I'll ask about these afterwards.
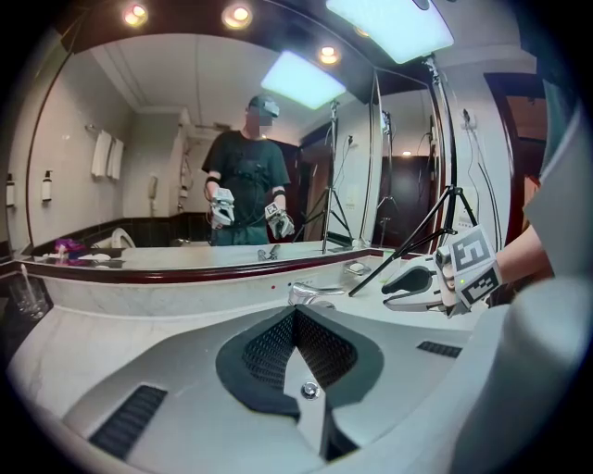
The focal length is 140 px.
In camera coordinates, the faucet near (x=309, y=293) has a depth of 29 cm.
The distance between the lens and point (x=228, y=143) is 71 cm.
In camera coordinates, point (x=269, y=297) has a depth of 38 cm.
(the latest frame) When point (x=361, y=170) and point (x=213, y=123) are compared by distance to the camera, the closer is point (x=361, y=170).
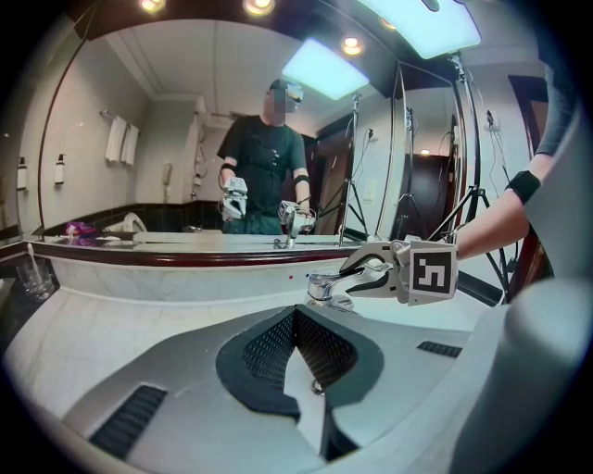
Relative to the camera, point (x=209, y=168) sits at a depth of 174 cm.
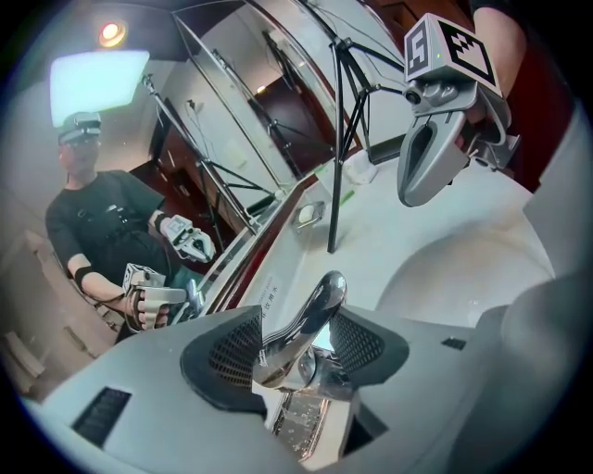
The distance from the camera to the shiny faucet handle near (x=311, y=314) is 10 cm.
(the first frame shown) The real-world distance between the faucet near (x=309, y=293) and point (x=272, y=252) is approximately 26 cm.
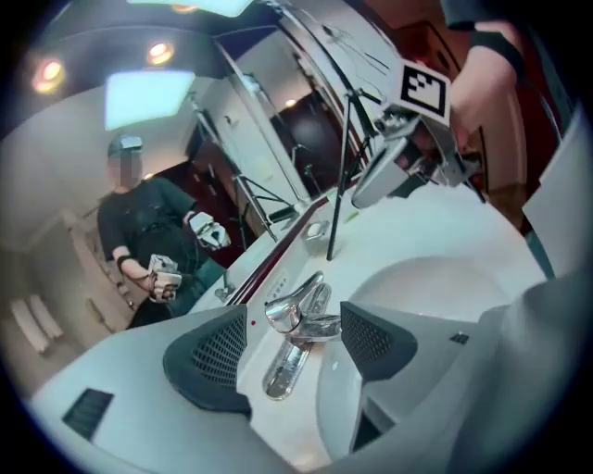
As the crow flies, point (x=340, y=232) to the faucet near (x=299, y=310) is 38 cm.
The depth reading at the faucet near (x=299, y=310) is 22 cm.
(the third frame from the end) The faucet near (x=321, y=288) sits 28 cm from the camera.
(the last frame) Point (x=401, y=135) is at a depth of 11 cm.
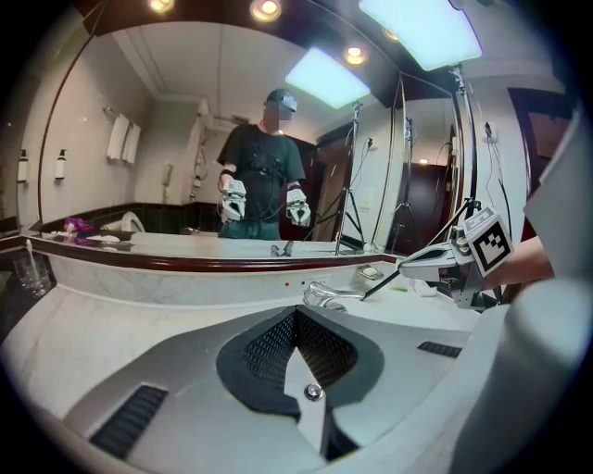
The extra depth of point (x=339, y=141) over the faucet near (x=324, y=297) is 123 cm.
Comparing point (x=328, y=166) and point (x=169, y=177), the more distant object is point (x=328, y=166).
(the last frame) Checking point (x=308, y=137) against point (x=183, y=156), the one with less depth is point (x=183, y=156).
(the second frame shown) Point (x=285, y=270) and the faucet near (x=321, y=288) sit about 12 cm from each other.
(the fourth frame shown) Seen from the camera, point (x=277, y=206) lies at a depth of 104 cm.
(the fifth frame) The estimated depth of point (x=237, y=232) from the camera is 85 cm.
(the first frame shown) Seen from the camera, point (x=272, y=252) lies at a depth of 51 cm.
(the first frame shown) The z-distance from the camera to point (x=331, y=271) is 49 cm.
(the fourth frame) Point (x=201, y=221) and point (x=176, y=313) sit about 53 cm from each other.
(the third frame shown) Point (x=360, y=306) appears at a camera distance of 19 cm.
